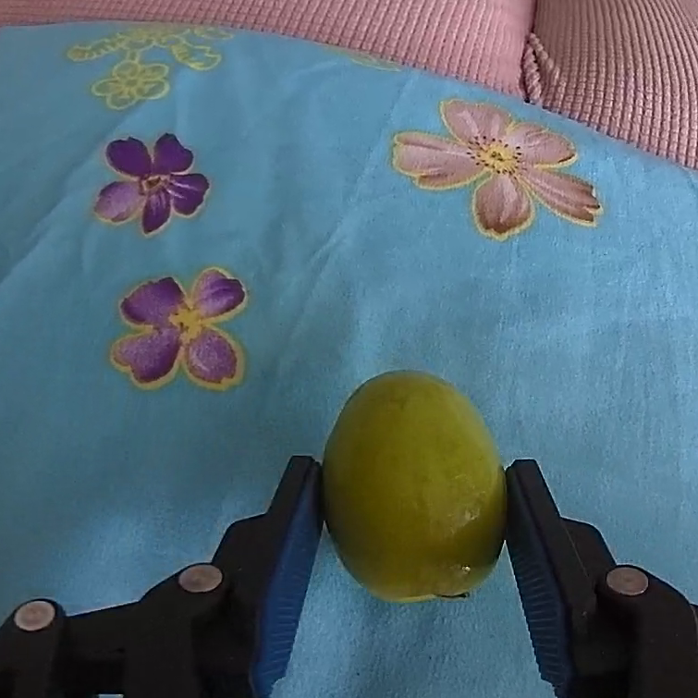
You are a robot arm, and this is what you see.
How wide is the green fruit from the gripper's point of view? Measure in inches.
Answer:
1.4 inches
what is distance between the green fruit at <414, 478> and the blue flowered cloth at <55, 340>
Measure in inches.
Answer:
4.6 inches
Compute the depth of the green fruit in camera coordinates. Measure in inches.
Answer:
3.9 inches
